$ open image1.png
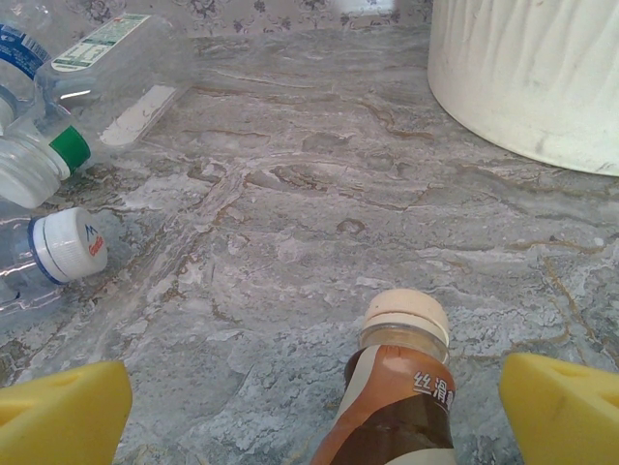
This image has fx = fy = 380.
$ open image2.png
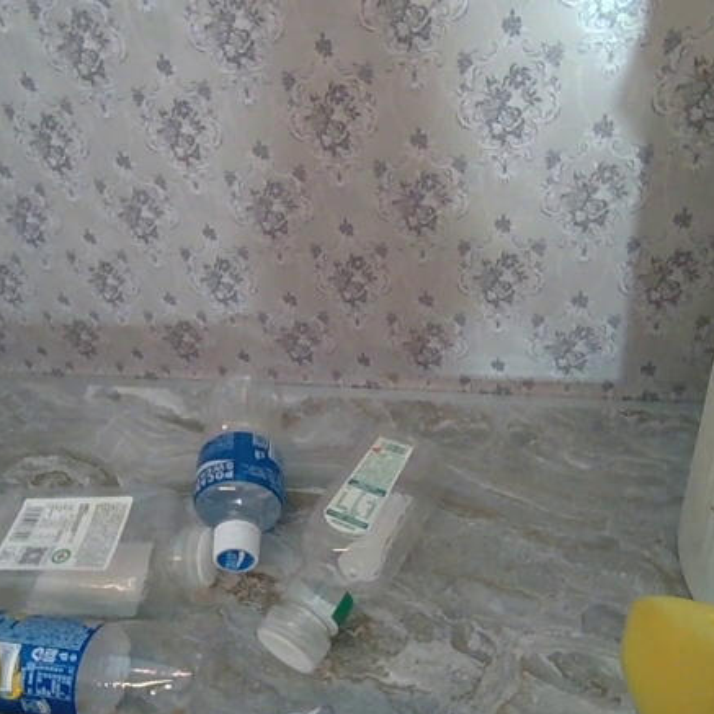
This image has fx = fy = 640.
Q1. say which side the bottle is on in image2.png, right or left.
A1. left

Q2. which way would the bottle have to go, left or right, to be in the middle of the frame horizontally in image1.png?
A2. right

